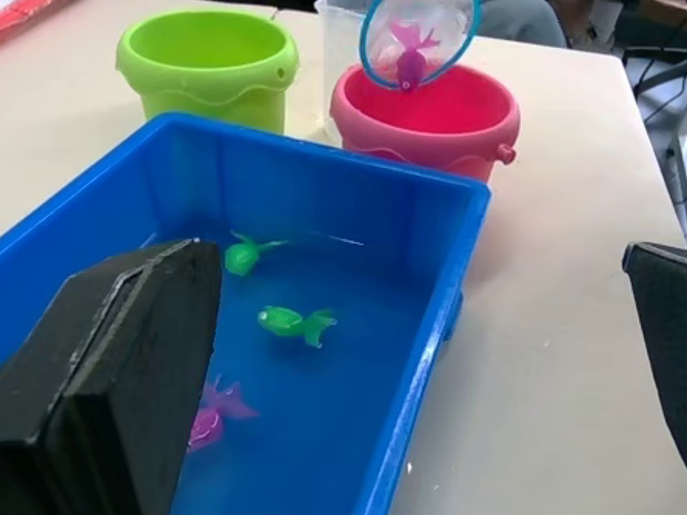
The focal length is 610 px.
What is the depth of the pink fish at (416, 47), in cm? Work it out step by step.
True size: about 3.1 cm
Edge pixels: (413, 24), (421, 78)
Size in pixels = sqrt((421 - 413)^2 + (78 - 24)^2) = 55 px
Distance from the camera = focal length * true size / size in pixels = 610 * 3.1 / 55 = 34.4 cm
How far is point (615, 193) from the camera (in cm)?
46.0
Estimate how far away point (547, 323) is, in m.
0.336
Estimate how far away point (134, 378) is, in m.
0.063
